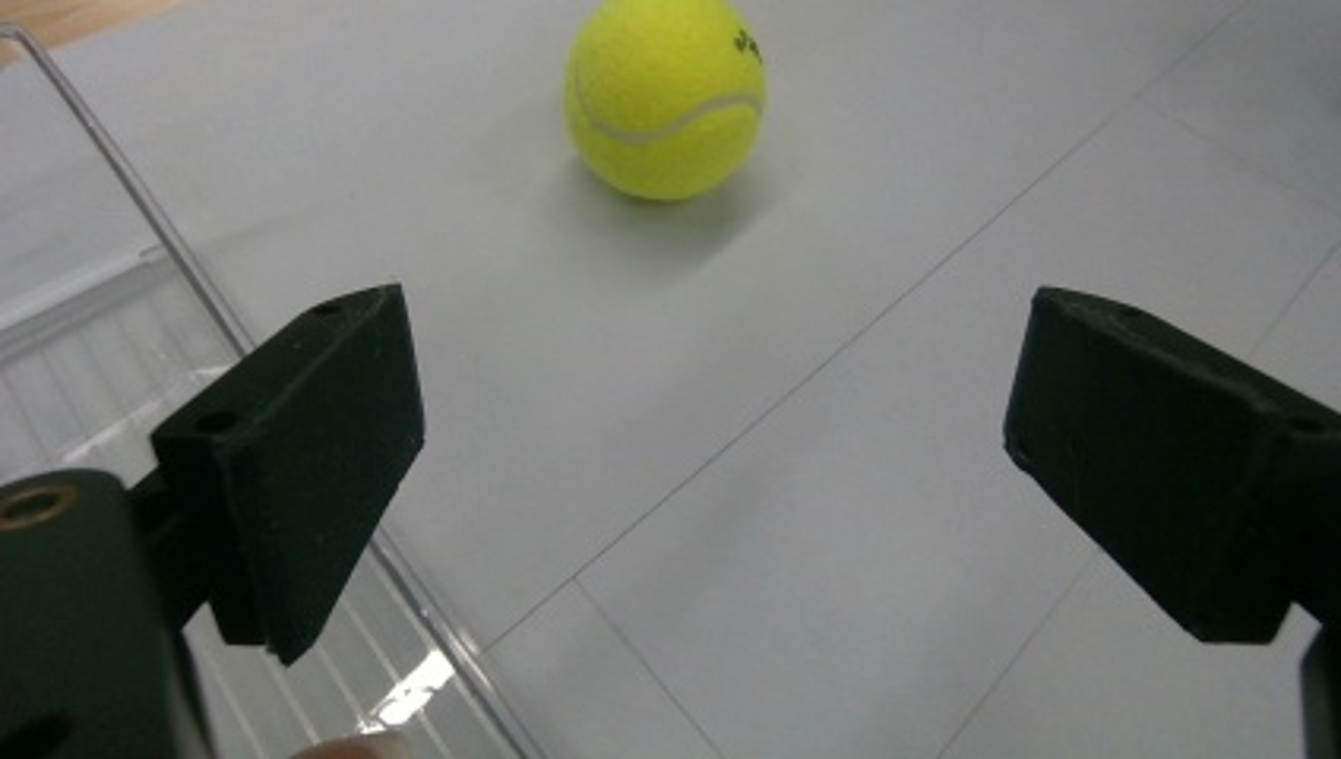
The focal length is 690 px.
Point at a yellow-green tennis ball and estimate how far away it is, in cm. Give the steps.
Pixel: (662, 93)
Opposite edges: (567, 99), (763, 99)
Size in the image = 763 - 567 = 196 px
Actual size ≈ 6.1 cm
Distance from the camera = focal length × actual size / size in the image = 690 × 6.1 / 196 = 21.5 cm
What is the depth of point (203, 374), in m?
0.202
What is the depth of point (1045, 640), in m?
0.180
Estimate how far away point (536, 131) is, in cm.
26.2
